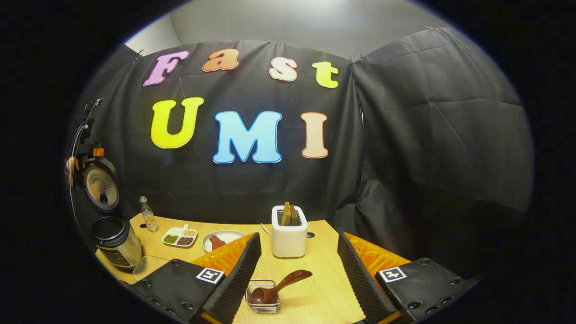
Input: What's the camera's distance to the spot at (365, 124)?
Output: Looks like 89.2 cm.
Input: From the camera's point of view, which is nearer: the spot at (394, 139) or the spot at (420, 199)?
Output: The spot at (420, 199), by the look of it.
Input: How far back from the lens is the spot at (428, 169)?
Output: The camera is 47.9 cm from the spot at (428, 169).
